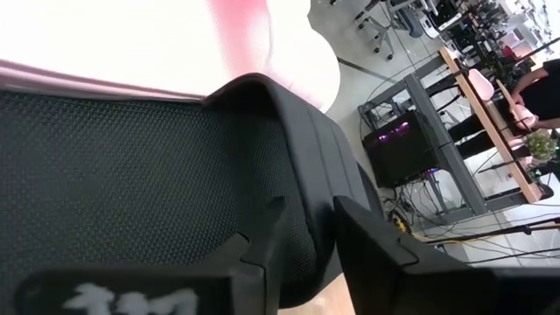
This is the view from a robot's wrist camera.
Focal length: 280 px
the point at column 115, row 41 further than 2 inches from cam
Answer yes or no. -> yes
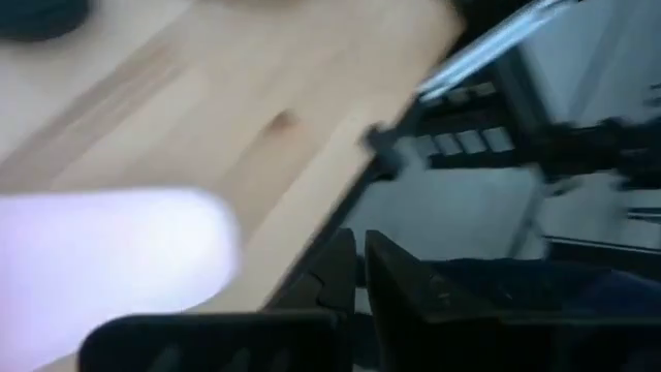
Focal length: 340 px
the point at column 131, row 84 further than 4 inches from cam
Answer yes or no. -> yes
